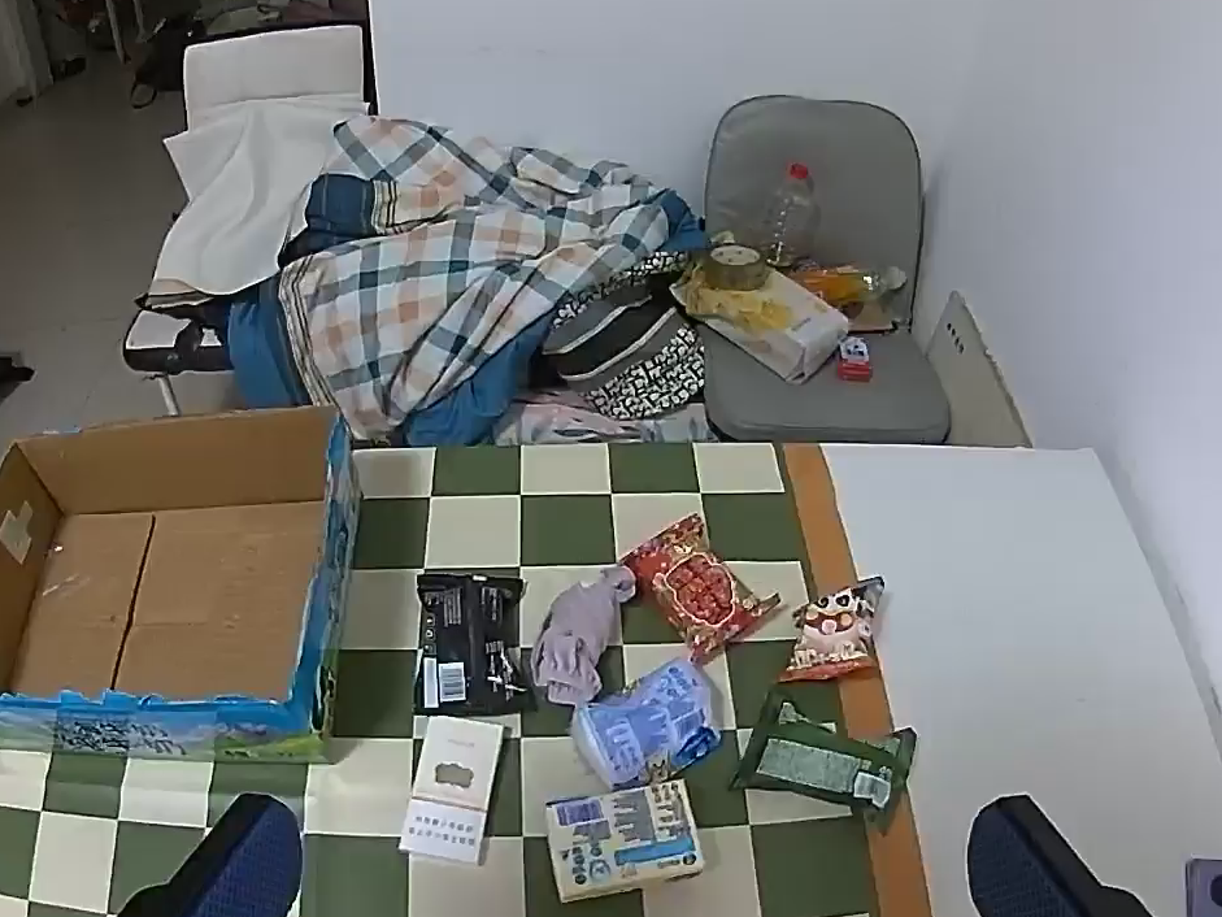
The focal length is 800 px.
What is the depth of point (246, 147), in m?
1.246
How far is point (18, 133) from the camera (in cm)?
283.2
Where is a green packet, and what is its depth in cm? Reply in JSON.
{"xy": [823, 763], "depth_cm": 55.6}
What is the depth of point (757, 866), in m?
0.545
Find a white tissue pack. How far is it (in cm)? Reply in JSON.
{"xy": [629, 841], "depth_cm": 50.6}
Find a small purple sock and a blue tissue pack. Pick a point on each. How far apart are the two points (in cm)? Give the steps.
Small purple sock: pixel (583, 646), depth ≈ 59.3 cm
Blue tissue pack: pixel (648, 724), depth ≈ 56.0 cm
Offset in the image plane ≈ 7.1 cm
Depth offset = 59.3 − 56.0 = 3.3 cm
Straight-line distance = √(offset in the image plane² + depth offset²) = √(7.1² + 3.3²) = 7.8 cm
